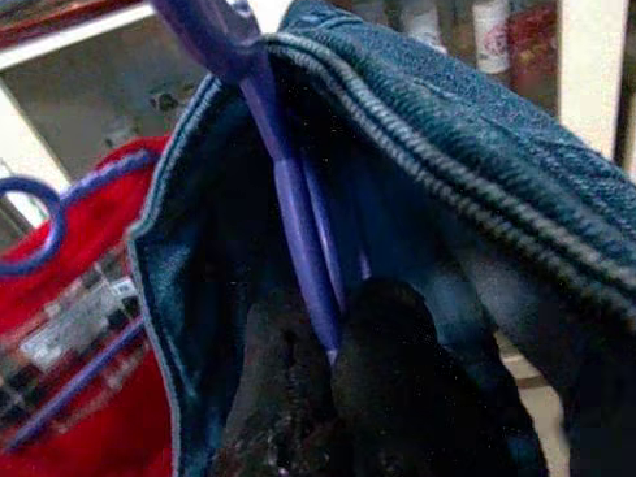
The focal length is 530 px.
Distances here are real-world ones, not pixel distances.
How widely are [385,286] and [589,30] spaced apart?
20.57 inches

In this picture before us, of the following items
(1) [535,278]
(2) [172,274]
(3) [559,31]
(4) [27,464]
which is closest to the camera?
(1) [535,278]

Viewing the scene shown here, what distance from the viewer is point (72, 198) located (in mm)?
232

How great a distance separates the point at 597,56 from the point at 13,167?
0.67 m

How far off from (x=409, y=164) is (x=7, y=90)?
2.216 ft

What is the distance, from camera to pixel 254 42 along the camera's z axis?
2.83 inches

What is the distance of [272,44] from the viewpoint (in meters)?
0.08

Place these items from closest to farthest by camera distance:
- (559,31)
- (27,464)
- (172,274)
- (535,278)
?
(535,278) < (172,274) < (27,464) < (559,31)

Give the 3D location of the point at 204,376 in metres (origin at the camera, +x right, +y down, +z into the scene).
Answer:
(-0.027, 0.033, 0.126)

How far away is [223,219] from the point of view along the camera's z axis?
0.374 feet

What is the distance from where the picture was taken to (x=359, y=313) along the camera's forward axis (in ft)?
0.25

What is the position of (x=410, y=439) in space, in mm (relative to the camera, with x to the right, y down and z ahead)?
(10, 22, 57)

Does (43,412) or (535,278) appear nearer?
(535,278)

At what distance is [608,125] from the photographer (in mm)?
551

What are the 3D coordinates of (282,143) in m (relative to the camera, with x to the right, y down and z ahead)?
(-0.005, -0.014, 0.080)

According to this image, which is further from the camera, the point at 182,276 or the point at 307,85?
the point at 182,276

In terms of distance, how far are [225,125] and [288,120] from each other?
0.01 metres

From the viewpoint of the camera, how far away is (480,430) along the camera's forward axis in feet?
0.20

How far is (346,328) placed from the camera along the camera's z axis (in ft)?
0.24

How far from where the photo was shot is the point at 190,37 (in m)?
0.06

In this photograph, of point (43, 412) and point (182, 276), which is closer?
point (182, 276)

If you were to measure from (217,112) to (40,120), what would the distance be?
2.174 ft

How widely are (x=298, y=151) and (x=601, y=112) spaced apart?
21.97 inches
